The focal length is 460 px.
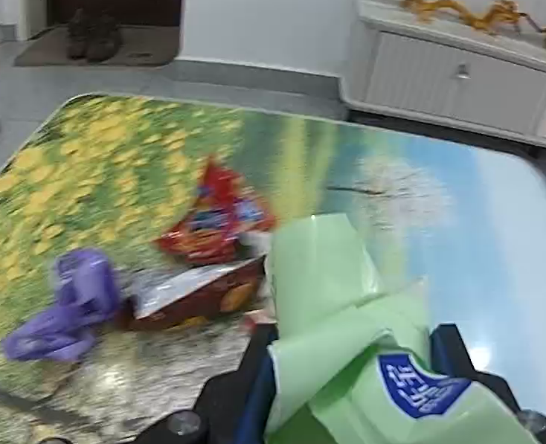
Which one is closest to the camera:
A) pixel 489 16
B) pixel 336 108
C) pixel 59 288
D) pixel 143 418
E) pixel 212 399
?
pixel 212 399

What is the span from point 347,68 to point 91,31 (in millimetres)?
1141

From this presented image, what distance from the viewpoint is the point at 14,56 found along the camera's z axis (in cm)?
180.7

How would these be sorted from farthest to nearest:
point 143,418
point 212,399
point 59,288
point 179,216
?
1. point 179,216
2. point 59,288
3. point 143,418
4. point 212,399

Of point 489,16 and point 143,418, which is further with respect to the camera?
point 489,16

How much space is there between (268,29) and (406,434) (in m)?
1.60

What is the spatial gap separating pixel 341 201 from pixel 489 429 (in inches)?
13.81

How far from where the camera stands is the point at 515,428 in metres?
0.06

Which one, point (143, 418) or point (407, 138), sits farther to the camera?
point (407, 138)

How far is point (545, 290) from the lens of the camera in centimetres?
33.6

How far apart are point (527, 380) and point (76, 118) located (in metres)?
0.51

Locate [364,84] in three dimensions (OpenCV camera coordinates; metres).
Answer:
(0.259, -0.406, 1.283)

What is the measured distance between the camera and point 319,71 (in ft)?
5.19

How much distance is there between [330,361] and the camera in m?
0.09

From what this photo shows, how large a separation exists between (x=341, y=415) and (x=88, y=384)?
218 millimetres

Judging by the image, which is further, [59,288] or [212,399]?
[59,288]

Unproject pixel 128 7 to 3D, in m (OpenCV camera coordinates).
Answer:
(-0.773, -1.061, 2.059)

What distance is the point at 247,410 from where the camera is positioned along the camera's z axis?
8.2cm

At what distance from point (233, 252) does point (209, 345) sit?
0.06 m

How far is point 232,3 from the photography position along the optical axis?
57.35 inches

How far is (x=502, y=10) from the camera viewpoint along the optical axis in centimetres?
122.2

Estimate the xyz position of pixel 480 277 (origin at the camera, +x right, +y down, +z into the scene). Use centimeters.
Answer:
(16.8, 4.7, 34.4)

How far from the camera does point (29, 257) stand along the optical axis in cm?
32.5
